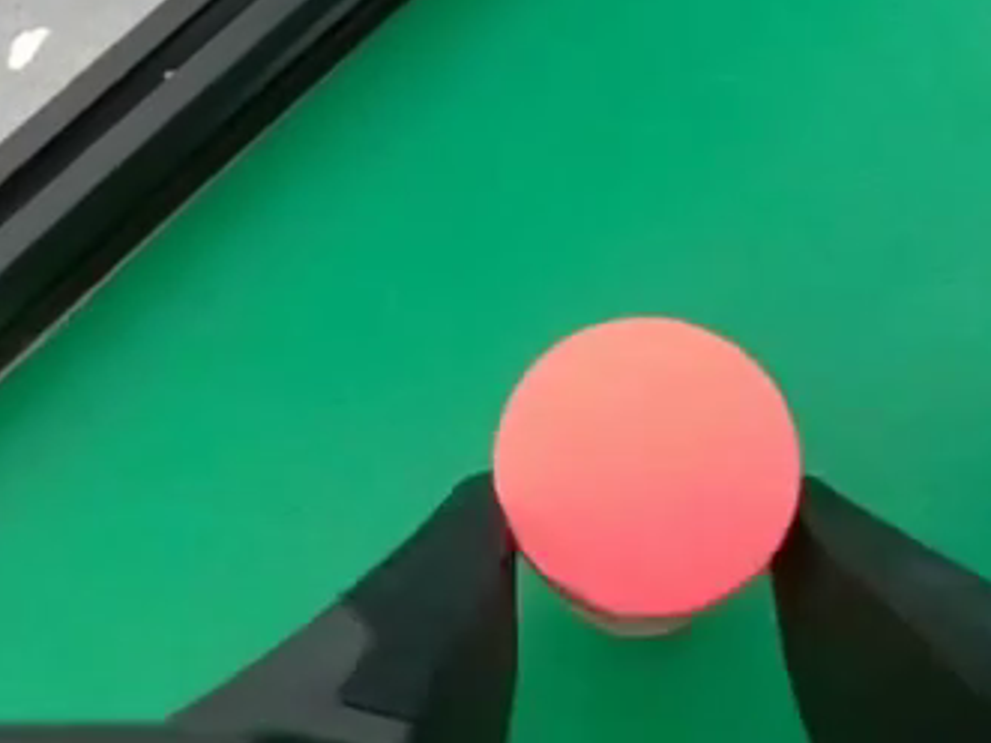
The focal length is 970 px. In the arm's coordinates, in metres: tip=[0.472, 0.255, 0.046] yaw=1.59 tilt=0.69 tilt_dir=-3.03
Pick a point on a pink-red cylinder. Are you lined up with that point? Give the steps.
Pink-red cylinder: at (645, 465)
Where the gripper would land, going straight down: (645, 526)
Error right in the image ≈ 0.000 m
Error up in the image ≈ 0.003 m
Image right, in the arm's axes = (cos(yaw), sin(yaw)) = (cos(1.59), sin(1.59)) = (-0.019, 1.000)
Image up, in the arm's axes = (-sin(yaw), cos(yaw)) = (-1.000, -0.019)
Move = error right * image right + error up * image up = 0.000 * (-0.019, 1.000) + 0.003 * (-1.000, -0.019) = (-0.003, 0.000) m
Target = tip + move = (0.472, 0.255) + (-0.003, 0.000) = (0.469, 0.255) m
Length of the move = sqrt((-0.003)^2 + 0.000^2) = 0.003 m
Lined up (within 0.02 m)? 0.003 < 0.02, so yes
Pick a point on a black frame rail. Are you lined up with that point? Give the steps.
Black frame rail: at (43, 202)
Where the gripper would land, going straight down: (645, 526)
Error right in the image ≈ -0.096 m
Error up in the image ≈ 0.058 m
Image right, in the arm's axes = (cos(yaw), sin(yaw)) = (cos(1.59), sin(1.59)) = (-0.019, 1.000)
Image up, in the arm's axes = (-sin(yaw), cos(yaw)) = (-1.000, -0.019)
Move = error right * image right + error up * image up = -0.096 * (-0.019, 1.000) + 0.058 * (-1.000, -0.019) = (-0.056, -0.097) m
Target = tip + move = (0.472, 0.255) + (-0.056, -0.097) = (0.416, 0.158) m
Length of the move = sqrt((-0.056)^2 + (-0.097)^2) = 0.112 m
Lined up (within 0.02 m)? 0.112 >= 0.02, so no
